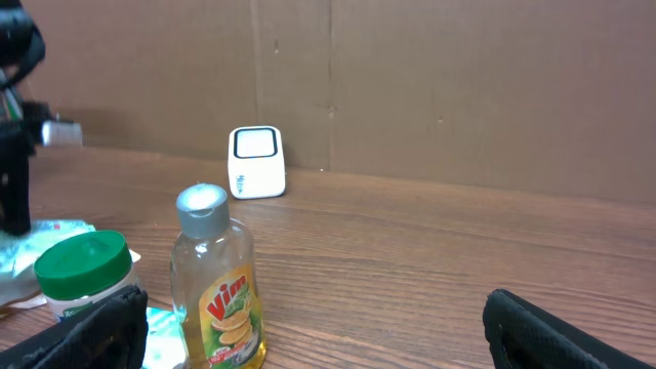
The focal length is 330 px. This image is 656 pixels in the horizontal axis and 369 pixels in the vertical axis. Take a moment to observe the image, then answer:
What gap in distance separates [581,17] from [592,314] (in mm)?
390

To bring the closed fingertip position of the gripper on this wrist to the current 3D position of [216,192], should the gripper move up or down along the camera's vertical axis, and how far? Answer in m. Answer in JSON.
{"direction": "up", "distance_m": 0.029}

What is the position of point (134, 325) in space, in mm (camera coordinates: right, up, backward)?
(-51, -38, -88)

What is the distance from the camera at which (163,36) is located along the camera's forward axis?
0.639 metres

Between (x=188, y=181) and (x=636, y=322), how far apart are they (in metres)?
0.646

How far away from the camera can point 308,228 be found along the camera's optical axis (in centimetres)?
47.5

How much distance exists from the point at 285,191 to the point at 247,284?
1.142 ft

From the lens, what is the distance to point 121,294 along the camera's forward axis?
85 millimetres

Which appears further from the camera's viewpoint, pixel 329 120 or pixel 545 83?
pixel 329 120

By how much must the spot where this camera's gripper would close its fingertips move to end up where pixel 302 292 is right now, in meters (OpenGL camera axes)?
(-0.024, -0.083, -0.264)

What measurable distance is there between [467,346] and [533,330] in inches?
10.45

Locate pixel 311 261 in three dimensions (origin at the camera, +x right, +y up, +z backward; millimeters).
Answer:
(-17, -96, -406)

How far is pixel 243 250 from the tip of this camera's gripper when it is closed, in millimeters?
149

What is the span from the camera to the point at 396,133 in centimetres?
59.4

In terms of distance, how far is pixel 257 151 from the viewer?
0.553 metres

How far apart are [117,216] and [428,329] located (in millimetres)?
461

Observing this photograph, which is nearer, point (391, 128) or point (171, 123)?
point (391, 128)

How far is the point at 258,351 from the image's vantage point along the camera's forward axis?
0.893 ft

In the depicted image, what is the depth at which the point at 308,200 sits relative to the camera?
0.550 metres

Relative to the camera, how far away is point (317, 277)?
38.1 centimetres

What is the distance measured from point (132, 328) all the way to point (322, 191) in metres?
0.498

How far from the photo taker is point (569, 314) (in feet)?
1.087

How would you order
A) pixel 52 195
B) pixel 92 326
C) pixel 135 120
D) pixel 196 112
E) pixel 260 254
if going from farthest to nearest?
pixel 135 120 > pixel 196 112 > pixel 52 195 > pixel 260 254 > pixel 92 326

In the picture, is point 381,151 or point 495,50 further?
point 381,151

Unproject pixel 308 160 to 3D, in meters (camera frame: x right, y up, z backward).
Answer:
(-0.034, 0.045, -0.666)

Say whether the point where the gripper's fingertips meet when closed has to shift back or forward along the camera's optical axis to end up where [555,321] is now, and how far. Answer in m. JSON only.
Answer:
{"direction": "back", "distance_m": 0.022}

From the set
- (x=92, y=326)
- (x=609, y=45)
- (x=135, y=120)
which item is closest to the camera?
(x=92, y=326)
